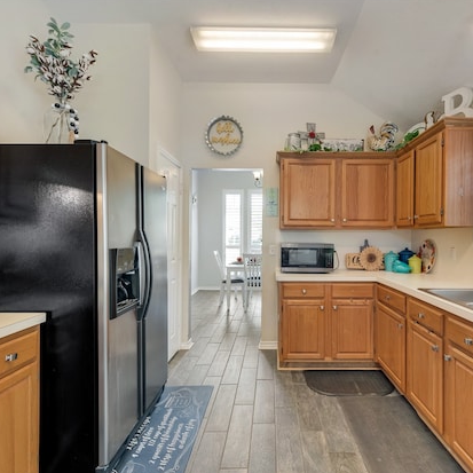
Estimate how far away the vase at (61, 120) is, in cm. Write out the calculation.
Edges: (59, 102), (59, 143)
Physical size ≈ 29.5 cm
Apparent size = 143 - 102 = 41 px
Focal length ≈ 300 px
Depth = focal length * physical size / apparent size = 300 * 29.5 / 41 = 215.9 cm
